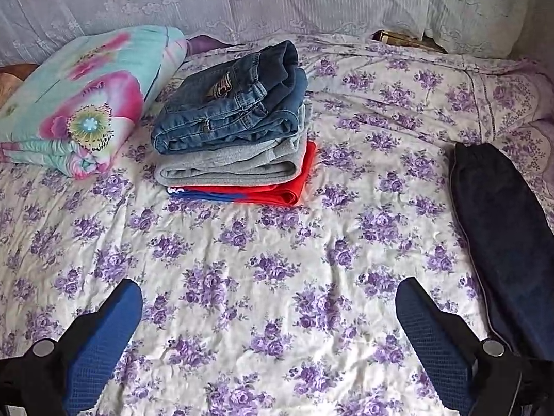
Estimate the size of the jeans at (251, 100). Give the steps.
True span ≈ 24.0 cm
Edges: (151, 135), (306, 82)
Span in the image = sqrt((306 - 151)^2 + (135 - 82)^2) = 164 px
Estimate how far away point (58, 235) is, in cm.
44.9
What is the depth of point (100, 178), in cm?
52.7
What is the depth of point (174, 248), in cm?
45.2
